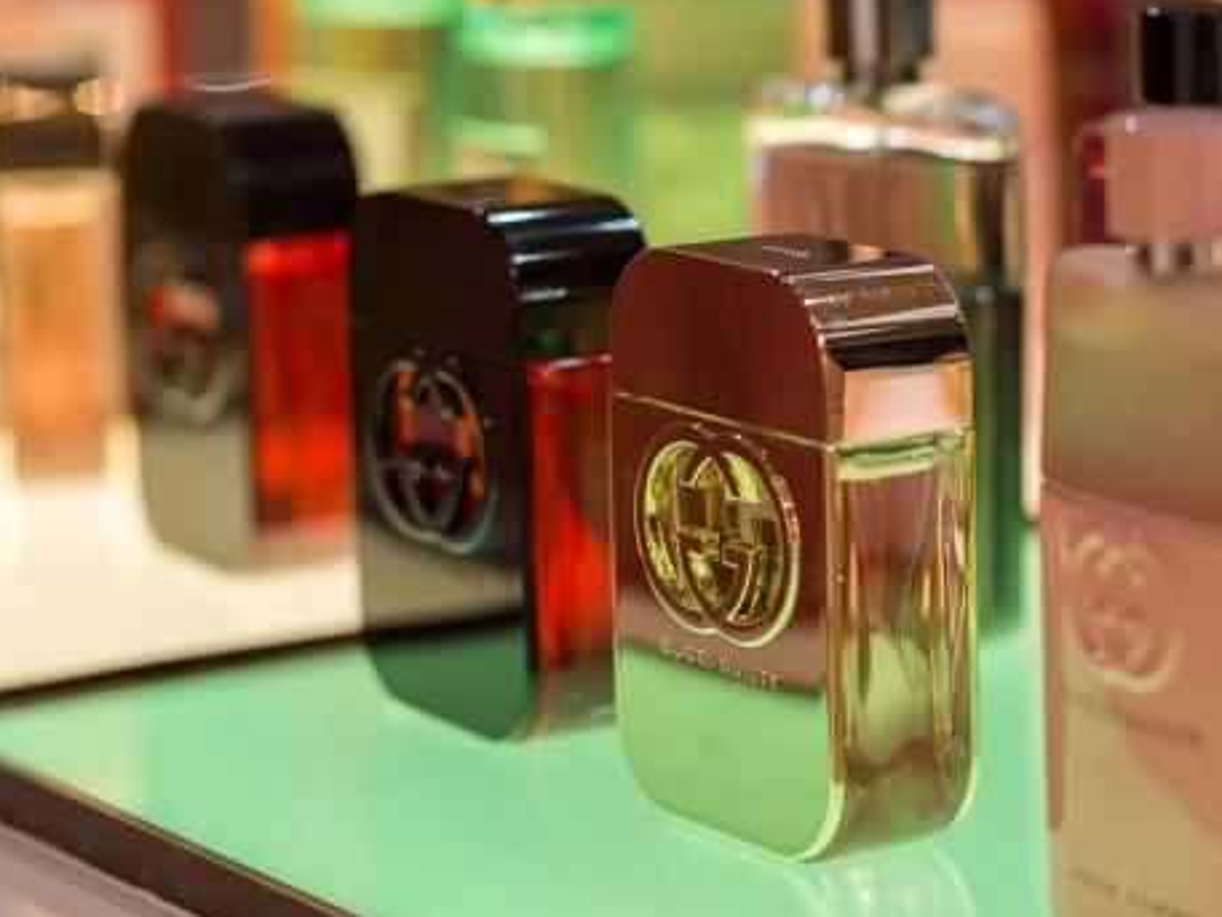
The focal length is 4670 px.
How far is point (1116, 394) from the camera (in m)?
0.769
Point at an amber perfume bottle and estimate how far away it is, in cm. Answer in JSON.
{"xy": [1185, 565], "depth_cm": 76.1}
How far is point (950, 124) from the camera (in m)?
0.957
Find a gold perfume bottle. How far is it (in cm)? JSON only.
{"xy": [795, 541], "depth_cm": 82.1}
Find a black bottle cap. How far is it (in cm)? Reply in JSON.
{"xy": [490, 266], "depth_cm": 89.7}
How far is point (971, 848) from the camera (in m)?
0.859
